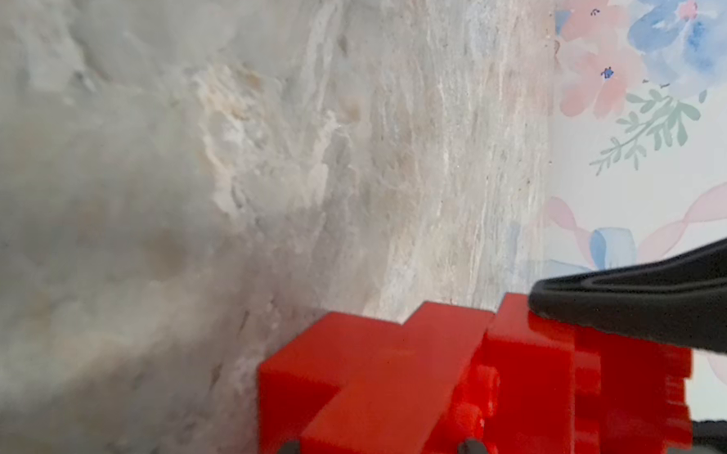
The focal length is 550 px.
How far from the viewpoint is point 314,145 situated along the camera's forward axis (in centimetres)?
12.6

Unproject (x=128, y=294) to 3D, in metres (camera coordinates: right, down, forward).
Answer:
(-0.034, 0.009, 0.083)

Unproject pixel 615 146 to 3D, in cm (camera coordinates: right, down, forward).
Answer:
(28.1, -8.6, 59.7)

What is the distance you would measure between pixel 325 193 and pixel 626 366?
0.260 ft

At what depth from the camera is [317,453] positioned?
0.088 meters

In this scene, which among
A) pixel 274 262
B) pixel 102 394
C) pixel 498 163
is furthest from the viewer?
pixel 498 163

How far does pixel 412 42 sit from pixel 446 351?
10.2 centimetres

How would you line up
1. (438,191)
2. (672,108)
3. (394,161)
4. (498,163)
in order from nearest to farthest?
(394,161)
(438,191)
(498,163)
(672,108)

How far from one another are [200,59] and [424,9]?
0.118 m

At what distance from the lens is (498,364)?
0.125 meters

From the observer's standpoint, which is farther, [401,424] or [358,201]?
[358,201]

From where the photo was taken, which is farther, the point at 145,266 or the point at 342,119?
the point at 342,119

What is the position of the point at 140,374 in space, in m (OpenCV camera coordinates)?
(-0.033, 0.020, 0.087)

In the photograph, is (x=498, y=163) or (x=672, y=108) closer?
(x=498, y=163)

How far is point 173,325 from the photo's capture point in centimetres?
9.2

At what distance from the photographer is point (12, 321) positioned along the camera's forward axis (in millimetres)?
68

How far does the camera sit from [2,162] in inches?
2.53

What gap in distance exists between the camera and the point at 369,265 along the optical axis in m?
0.161

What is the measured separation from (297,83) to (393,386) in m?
0.061

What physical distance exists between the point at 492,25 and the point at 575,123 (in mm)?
360

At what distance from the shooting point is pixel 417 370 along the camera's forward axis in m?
0.109

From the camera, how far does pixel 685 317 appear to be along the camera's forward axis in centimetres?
11.2

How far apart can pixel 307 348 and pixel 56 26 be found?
0.076 metres
